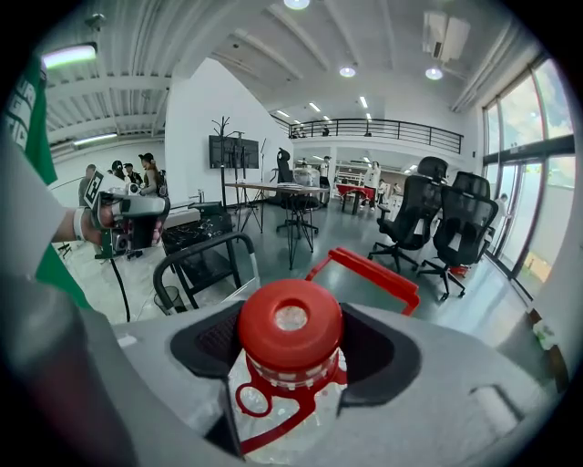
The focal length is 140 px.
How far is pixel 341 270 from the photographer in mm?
1347

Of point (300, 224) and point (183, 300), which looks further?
point (300, 224)

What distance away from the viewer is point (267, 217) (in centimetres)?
279.9

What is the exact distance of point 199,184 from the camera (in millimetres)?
2441

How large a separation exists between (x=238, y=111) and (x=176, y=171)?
225.3cm

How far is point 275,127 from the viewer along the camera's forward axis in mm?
3507

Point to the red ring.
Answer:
(257,401)

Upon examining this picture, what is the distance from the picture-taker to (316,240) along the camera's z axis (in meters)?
1.962

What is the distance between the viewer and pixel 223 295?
1.248 meters

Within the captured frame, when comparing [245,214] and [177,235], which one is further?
[245,214]

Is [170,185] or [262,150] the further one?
[262,150]

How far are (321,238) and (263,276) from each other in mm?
1118

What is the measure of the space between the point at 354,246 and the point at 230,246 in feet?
5.158

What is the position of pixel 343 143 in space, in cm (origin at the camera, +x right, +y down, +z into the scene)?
(202.7, -372.0, 476.9)

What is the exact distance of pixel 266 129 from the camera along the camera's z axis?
3267mm

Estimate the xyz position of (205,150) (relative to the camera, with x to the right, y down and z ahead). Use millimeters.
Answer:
(-1814, -1746, 2282)

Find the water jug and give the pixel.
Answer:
[290,425]

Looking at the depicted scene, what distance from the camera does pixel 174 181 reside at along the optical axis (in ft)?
4.913

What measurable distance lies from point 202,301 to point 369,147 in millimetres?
6460
